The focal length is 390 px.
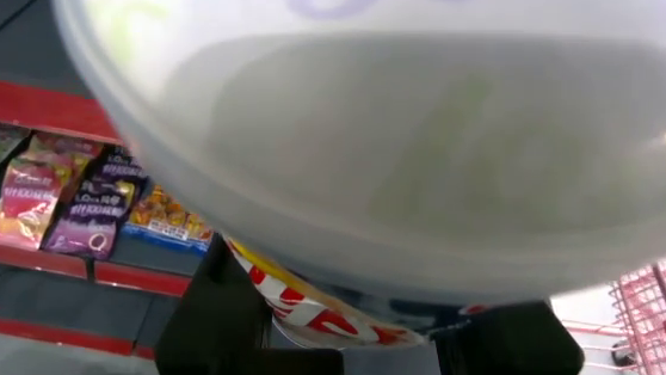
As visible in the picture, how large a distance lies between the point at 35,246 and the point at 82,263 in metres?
0.090

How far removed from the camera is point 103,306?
993 mm

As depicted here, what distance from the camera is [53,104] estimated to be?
357mm

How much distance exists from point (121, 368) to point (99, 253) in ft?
1.599

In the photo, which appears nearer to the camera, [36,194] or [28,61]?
[28,61]

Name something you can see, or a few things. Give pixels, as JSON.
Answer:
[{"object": "red wire basket", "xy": [660, 324]}, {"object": "pale translucent lid", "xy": [384, 143]}]

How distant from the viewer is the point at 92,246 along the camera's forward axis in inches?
26.72

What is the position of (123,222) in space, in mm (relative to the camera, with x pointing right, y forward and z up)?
(-388, 714, -65)

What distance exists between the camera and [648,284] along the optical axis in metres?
0.648

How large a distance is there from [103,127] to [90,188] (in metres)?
0.461

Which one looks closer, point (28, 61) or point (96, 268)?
point (28, 61)

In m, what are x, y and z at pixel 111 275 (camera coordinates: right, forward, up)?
(-0.397, 0.690, -0.157)

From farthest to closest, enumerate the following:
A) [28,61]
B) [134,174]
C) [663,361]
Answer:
[134,174] > [663,361] > [28,61]

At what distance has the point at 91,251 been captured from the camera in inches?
26.60

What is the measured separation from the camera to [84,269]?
686 mm

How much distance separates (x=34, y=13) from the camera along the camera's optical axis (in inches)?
16.36

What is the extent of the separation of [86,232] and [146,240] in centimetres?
10.4

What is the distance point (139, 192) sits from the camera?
745 millimetres
